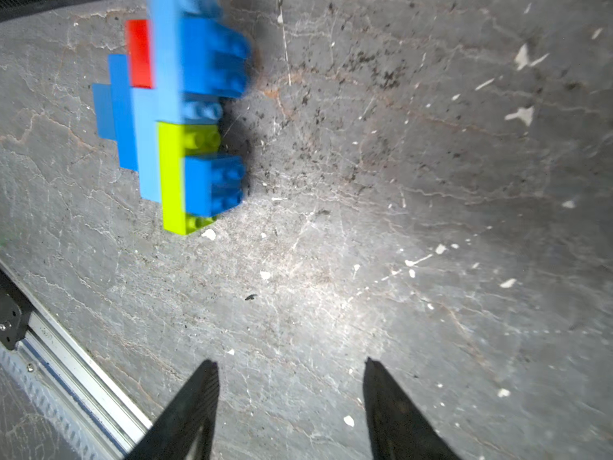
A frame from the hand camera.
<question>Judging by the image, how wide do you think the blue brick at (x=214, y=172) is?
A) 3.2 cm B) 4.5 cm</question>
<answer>A</answer>
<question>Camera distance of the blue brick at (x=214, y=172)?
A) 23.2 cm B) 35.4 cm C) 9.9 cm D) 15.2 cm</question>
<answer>D</answer>
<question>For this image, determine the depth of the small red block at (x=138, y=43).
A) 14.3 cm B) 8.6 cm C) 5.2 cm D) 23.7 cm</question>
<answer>A</answer>
